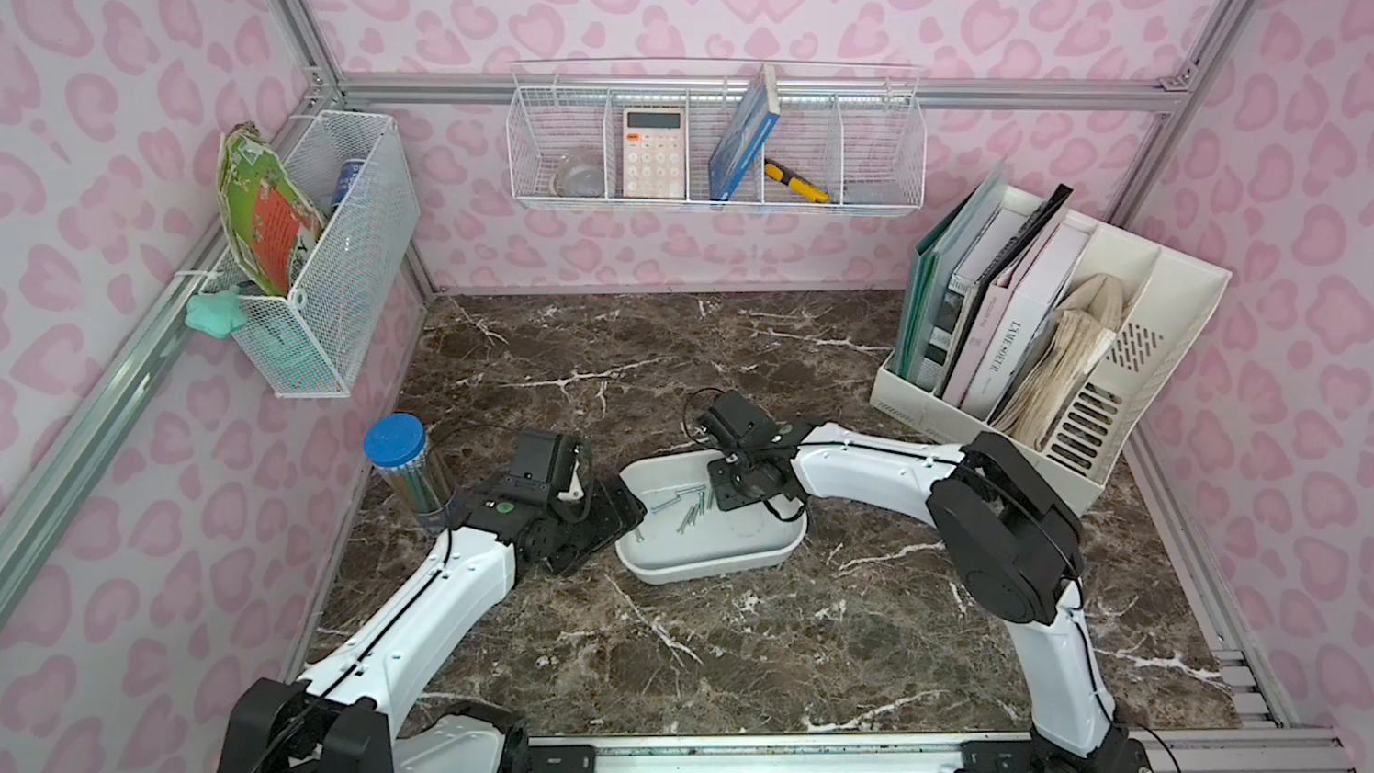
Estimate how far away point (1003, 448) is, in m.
0.56
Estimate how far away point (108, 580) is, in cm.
64.1
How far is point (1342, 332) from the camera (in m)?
0.78
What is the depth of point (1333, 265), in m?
0.78
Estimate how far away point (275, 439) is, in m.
0.89
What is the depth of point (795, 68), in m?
0.97
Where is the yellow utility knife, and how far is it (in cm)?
(800, 185), 99.4 cm
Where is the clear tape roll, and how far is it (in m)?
(571, 179), 0.959 m
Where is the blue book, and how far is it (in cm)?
(748, 137), 89.0 cm
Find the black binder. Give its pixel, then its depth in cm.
(986, 243), 94.0 cm
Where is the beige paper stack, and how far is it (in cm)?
(1055, 361), 89.2 cm
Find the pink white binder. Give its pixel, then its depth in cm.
(1019, 289), 86.2 cm
